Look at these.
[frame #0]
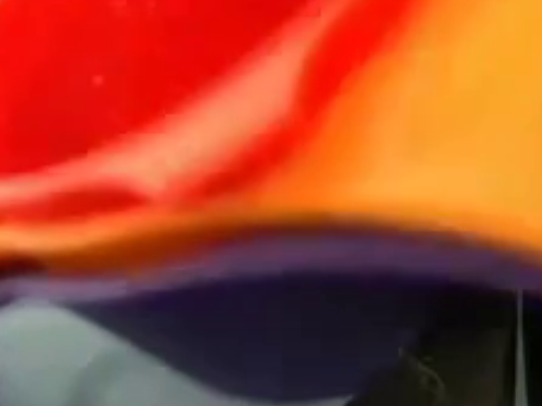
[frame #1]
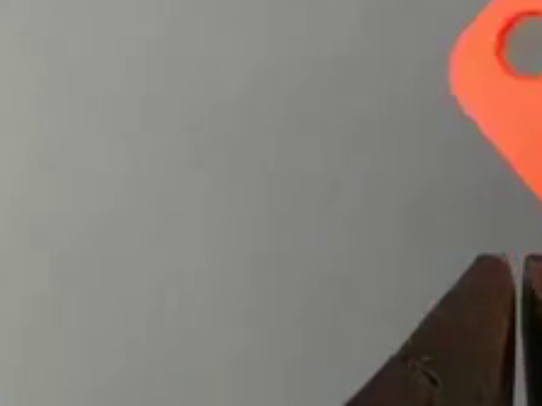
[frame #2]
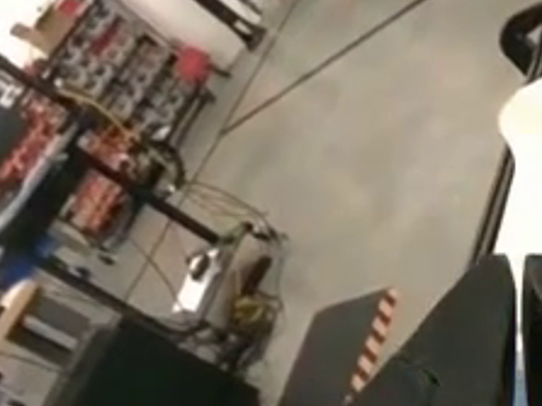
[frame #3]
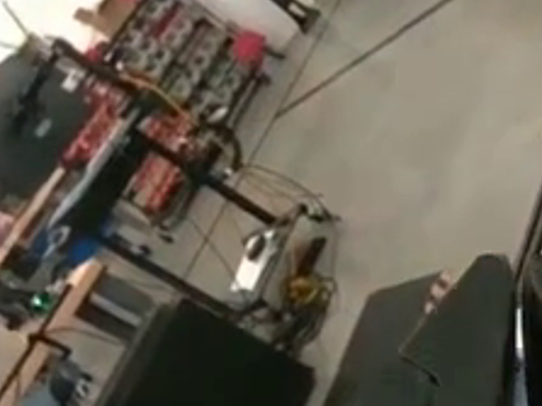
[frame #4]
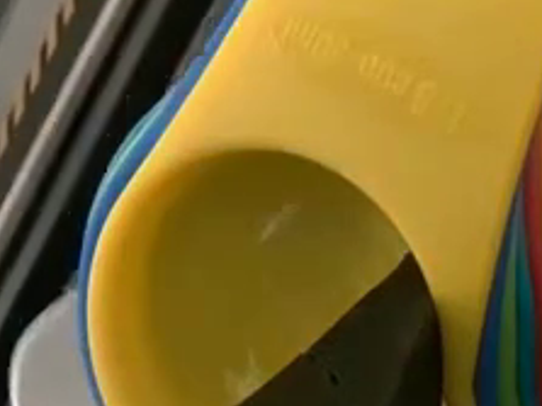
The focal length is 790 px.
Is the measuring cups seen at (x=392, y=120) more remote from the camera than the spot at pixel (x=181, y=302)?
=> Nope.
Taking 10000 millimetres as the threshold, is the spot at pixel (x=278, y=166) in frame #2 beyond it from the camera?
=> Nope.
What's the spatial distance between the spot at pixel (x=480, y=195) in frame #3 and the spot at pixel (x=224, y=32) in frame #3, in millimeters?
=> Around 3527 millimetres.
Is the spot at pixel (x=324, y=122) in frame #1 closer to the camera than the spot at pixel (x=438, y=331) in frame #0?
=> Nope.
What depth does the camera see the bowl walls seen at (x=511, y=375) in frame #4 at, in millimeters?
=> Around 91 millimetres.
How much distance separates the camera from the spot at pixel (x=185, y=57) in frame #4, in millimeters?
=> Around 287 millimetres.
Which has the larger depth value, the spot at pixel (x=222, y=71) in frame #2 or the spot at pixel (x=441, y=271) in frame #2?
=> The spot at pixel (x=222, y=71) in frame #2.
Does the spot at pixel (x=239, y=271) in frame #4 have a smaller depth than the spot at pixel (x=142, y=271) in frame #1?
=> Yep.
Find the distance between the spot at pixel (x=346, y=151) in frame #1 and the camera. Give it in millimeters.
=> Around 172 millimetres.
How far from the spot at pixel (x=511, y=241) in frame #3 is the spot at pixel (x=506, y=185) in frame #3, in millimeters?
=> Around 284 millimetres.
